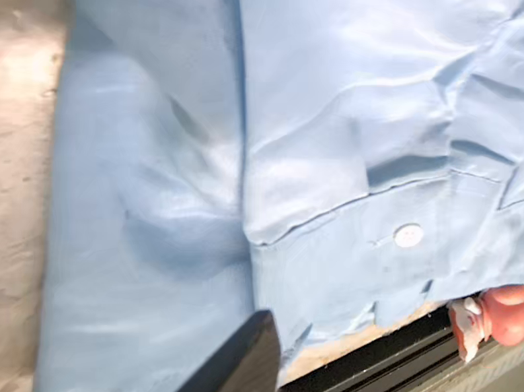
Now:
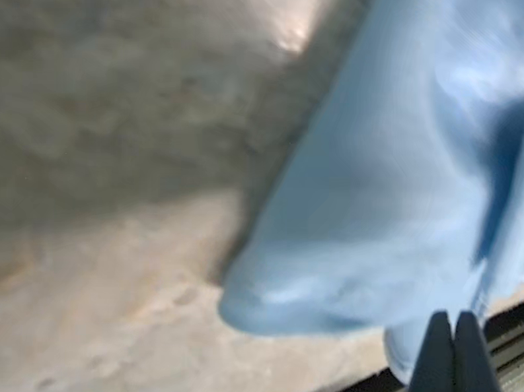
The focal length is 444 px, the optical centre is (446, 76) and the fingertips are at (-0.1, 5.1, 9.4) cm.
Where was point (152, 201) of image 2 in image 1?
out of view
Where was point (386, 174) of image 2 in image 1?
[106, 312]
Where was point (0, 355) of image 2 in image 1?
out of view
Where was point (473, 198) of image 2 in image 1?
[223, 293]
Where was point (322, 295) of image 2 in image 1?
out of view
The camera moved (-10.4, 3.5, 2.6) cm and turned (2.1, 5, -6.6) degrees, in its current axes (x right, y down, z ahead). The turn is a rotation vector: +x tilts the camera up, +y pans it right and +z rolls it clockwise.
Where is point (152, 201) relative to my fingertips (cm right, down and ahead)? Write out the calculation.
Match in image 1: out of view, so can't triangulate
Estimated depth ≈ 8.2 cm
Right of the camera = (x - centre x) × depth / focal length = (152 - 446) × 8.2 / 444 = -5.4 cm
Down from the camera = (y - centre y) × depth / focal length = (201 - 76) × 8.2 / 444 = 2.3 cm
Offset = (right, down, depth) - fingertips = (-5.4, 2.3, 8.2) - (-0.1, 5.1, 9.4) = (-5.3, -2.8, -1.2) cm
Between the fingers? no
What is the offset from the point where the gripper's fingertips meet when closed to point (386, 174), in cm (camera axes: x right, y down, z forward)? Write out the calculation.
Match in image 1: (106, 312)
Lens distortion: small
With the camera's turn undone = (106, 312) rotated by (-2.1, -5, 6.6) degrees = (3, 306)
Parallax in x = 3 - 386 = -383 px
Pixels from centre = 3 - 446 = -443 px
Depth = (focal length × move right - pixels from centre × move ahead) / parallax = (444 × (-10.4) - (-443) × 2.6) / (-383) = (-4617.6 - (-1151.8)) / (-383) = -3465.8 / (-383) = 9.0 cm
Right of the camera = (x - centre x) × depth / focal length = (386 - 446) × 9.0 / 444 = -1.2 cm
Down from the camera = (y - centre y) × depth / focal length = (174 - 76) × 9.0 / 444 = 2.0 cm
Offset = (right, down, depth) - fingertips = (-1.2, 2.0, 9.0) - (-0.1, 5.1, 9.4) = (-1.1, -3.1, -0.4) cm
Between the fingers? no
